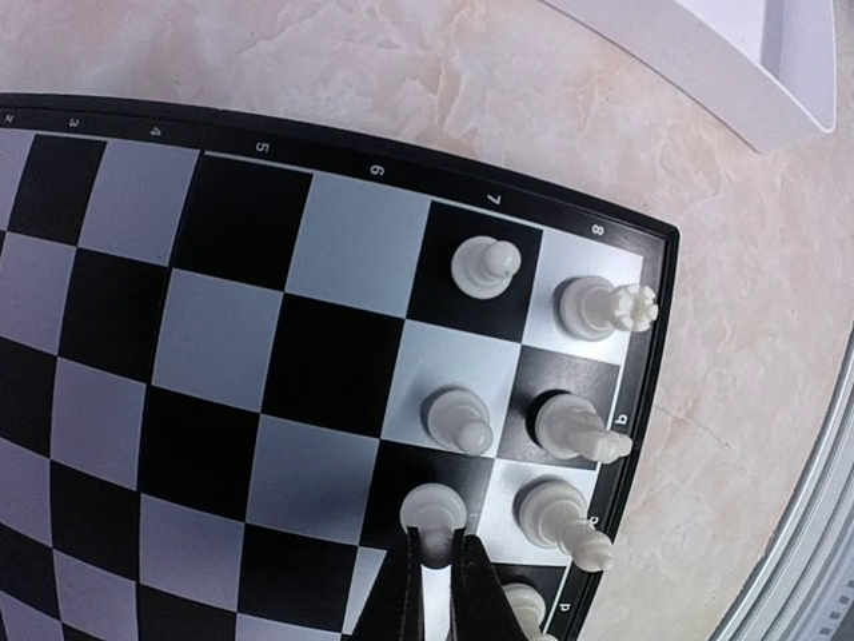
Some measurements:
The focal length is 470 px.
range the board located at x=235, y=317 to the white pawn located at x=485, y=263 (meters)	0.06
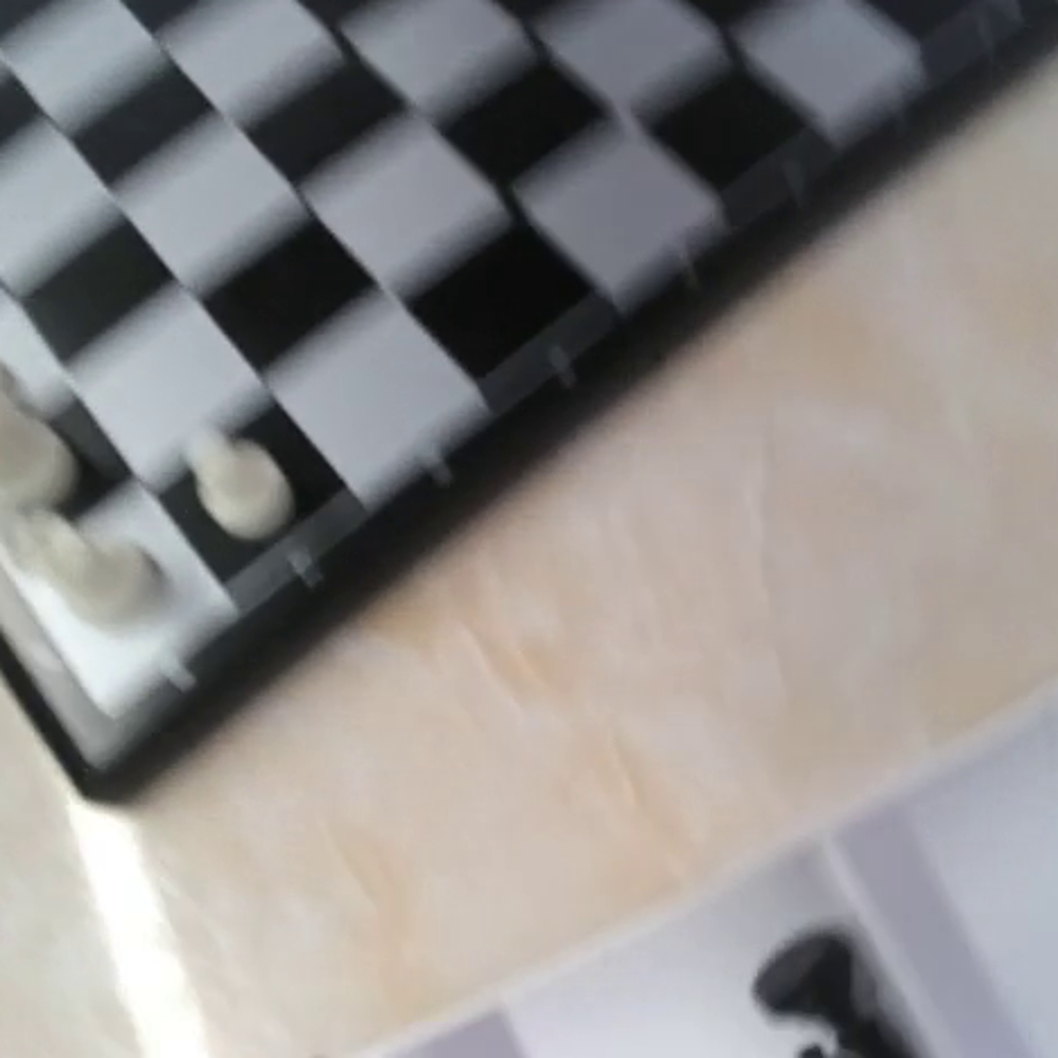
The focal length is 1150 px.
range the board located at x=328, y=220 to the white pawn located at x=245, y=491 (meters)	0.06
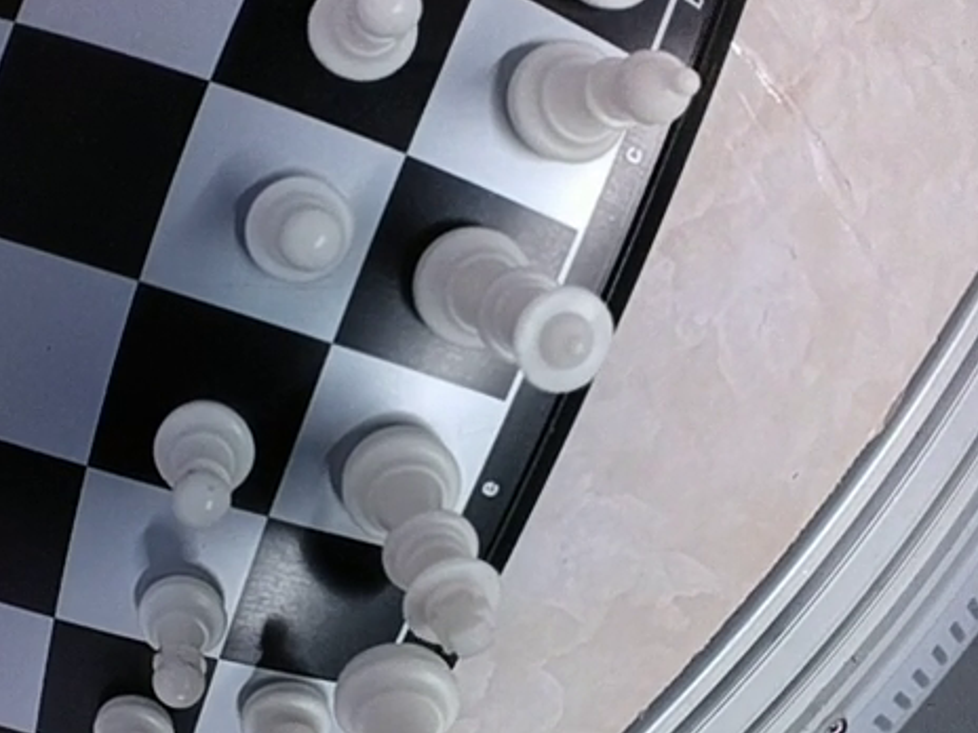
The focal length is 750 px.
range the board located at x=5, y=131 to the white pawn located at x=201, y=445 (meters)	0.06
